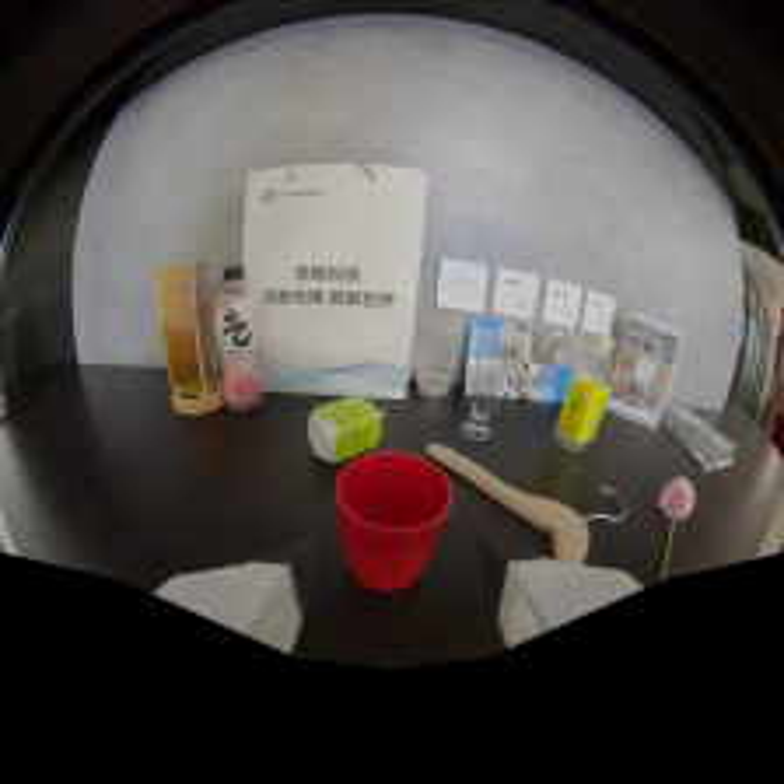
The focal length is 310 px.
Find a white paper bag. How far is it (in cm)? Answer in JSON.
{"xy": [334, 264], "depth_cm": 38.8}
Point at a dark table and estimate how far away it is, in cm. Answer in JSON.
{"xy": [141, 474], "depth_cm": 25.9}
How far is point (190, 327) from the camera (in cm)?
35.5
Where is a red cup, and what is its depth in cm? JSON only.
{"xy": [393, 516], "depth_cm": 23.8}
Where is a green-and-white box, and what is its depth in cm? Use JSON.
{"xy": [344, 428], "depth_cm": 31.6}
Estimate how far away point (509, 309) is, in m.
0.507
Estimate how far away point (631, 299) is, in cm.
49.0
